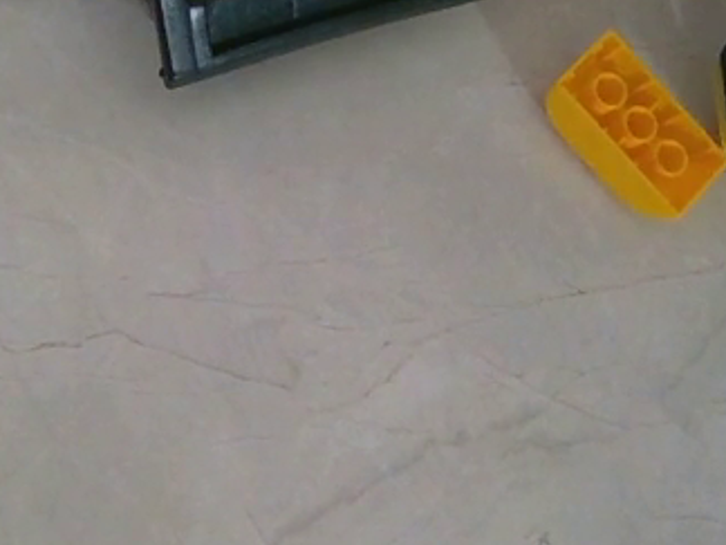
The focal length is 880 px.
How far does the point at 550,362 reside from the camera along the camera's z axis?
32.5 cm

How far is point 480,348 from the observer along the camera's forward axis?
1.041 feet

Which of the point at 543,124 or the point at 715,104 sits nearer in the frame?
the point at 543,124

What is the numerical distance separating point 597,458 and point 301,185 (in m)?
0.142

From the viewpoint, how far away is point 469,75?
0.333m

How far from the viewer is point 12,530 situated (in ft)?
0.847

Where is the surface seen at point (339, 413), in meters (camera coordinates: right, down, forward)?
(-0.008, 0.047, 0.297)

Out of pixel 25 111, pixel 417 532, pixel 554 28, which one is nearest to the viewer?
pixel 25 111

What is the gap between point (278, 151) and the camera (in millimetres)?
305

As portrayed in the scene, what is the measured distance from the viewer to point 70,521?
0.867ft

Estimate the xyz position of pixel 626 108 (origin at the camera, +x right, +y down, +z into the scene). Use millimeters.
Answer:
(94, -59, 337)

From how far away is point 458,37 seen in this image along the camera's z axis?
0.334 meters

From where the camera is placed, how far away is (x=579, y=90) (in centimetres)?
32.7

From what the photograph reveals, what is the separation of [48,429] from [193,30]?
13.1 cm

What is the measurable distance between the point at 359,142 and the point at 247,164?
0.137ft

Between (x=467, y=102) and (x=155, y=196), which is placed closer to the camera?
(x=155, y=196)
